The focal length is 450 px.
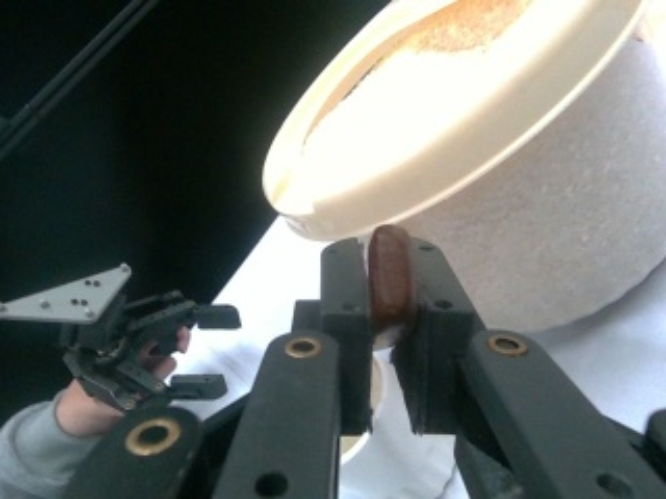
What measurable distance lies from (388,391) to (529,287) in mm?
78

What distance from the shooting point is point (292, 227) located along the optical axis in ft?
0.706

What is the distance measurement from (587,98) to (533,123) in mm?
30

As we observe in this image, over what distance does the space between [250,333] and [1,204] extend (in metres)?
0.845

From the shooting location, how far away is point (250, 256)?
61.1 cm

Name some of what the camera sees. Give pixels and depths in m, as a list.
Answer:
- spoon handle (390, 277): 0.086 m

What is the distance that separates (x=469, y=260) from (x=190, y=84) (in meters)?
1.164

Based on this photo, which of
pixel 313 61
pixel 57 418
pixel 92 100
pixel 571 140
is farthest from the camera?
pixel 313 61

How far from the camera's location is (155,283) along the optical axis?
3.922 ft

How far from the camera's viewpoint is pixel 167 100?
3.793 feet

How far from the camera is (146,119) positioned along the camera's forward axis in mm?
1133

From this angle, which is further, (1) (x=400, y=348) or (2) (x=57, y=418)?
(2) (x=57, y=418)

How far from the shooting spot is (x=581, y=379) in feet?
0.707

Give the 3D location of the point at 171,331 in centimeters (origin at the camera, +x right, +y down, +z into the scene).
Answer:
(-14.6, 7.4, 41.0)

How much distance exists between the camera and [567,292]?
200mm

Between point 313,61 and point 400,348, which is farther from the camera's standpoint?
point 313,61

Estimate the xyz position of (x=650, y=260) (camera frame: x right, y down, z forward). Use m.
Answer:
(0.144, 0.005, 0.202)

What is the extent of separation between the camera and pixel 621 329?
217 millimetres
